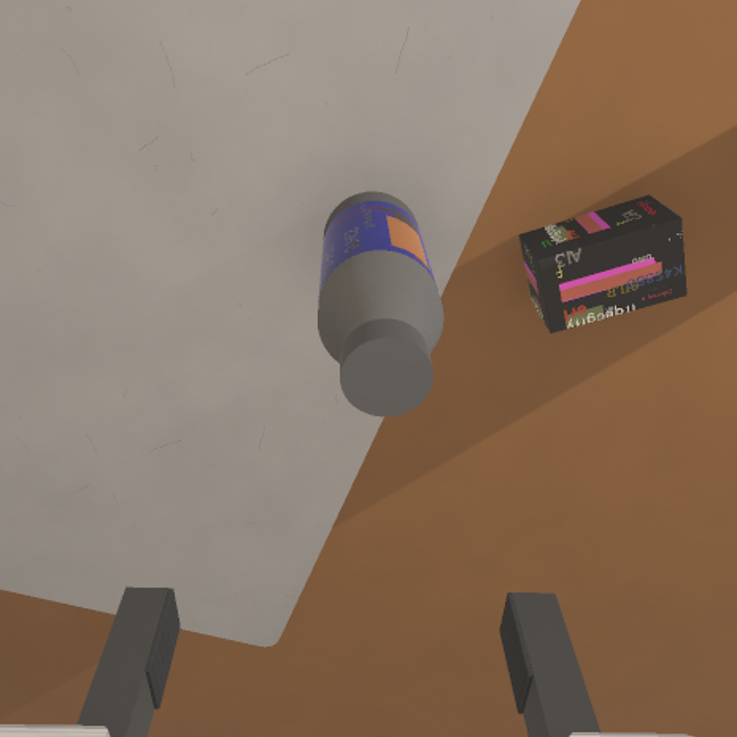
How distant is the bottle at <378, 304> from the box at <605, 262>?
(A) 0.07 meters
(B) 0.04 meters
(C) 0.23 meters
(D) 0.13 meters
D
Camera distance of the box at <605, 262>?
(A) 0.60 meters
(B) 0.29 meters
B
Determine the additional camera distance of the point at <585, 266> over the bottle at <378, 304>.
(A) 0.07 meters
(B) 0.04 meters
A
